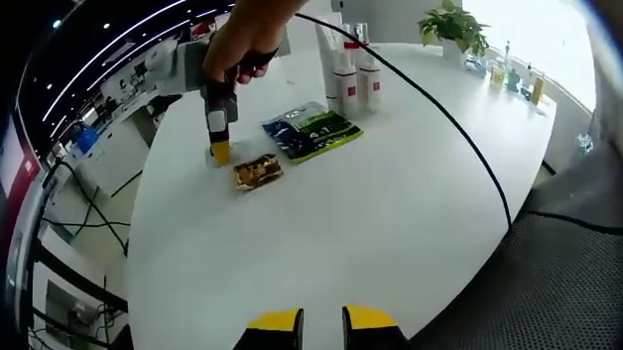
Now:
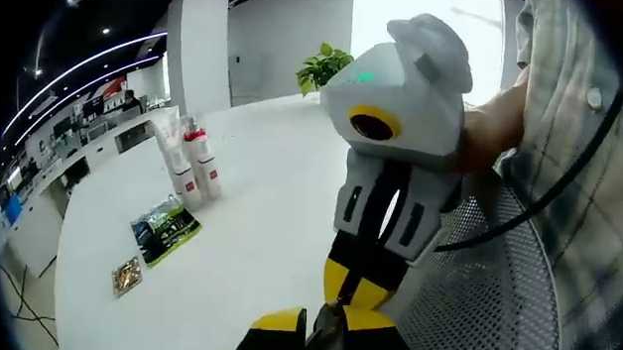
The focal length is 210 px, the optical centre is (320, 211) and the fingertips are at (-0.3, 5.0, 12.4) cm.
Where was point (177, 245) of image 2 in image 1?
[332, 145]
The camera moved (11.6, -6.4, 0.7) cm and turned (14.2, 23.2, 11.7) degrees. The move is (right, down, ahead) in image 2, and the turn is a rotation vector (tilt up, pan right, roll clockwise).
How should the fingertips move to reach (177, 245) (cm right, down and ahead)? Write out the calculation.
In image 1: (332, 145)
Lens distortion: too large to triangulate
Depth by eye ≈ 26.8 cm
Right of the camera ≈ -22.3 cm
Down from the camera ≈ 5.3 cm
From the fingertips = (right, down, depth) - fingertips = (-22.3, 5.3, 26.8) - (-0.3, 5.0, 12.4) = (-22.0, 0.3, 14.4) cm
Is that point where the fingertips would close? no
